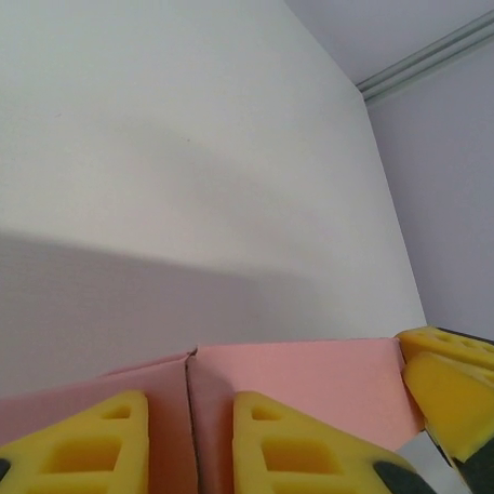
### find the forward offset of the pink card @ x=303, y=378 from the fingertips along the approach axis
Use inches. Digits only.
0.8

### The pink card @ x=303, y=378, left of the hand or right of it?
right

